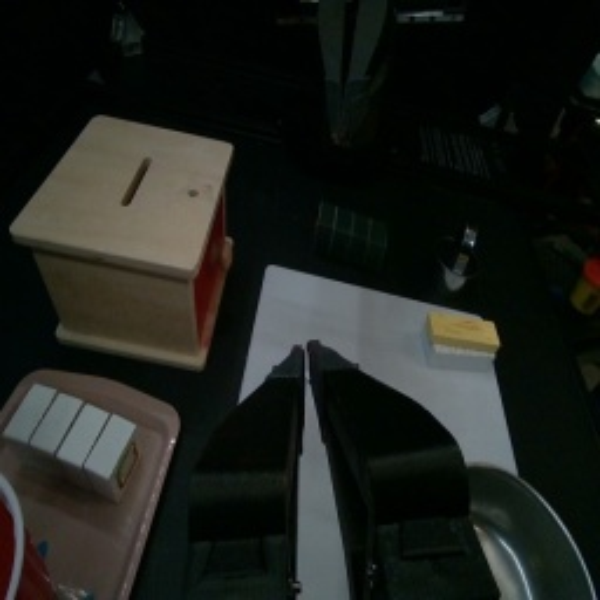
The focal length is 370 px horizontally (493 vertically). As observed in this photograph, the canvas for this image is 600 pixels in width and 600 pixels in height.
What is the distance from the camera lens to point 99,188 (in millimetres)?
328

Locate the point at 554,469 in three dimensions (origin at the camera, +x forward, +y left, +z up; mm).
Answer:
(370, -257, -128)

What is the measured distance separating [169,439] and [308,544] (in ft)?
0.45

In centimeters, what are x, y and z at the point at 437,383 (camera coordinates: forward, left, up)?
(40.3, -14.9, -6.6)

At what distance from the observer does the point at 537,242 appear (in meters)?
0.56

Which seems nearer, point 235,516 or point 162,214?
point 235,516

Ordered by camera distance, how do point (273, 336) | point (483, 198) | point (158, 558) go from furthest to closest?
point (483, 198) > point (273, 336) > point (158, 558)

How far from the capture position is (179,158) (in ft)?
1.20

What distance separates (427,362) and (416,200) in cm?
23.5

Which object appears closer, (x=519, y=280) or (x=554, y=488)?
(x=554, y=488)

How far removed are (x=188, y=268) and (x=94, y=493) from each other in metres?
0.16

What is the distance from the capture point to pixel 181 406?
1.148 feet

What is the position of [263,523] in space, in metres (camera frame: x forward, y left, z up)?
(0.070, 0.007, -0.032)

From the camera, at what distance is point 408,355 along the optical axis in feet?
1.37

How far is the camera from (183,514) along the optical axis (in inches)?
11.93

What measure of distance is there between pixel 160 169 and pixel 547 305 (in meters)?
0.49

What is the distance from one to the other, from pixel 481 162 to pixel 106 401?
62.4 centimetres

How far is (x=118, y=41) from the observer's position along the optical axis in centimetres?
65.3

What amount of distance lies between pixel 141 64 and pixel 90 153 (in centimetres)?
37.9

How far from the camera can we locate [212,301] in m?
0.40

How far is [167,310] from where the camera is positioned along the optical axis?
0.33 metres

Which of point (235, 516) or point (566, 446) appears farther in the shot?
point (566, 446)

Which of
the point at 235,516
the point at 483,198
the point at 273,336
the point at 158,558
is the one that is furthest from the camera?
the point at 483,198
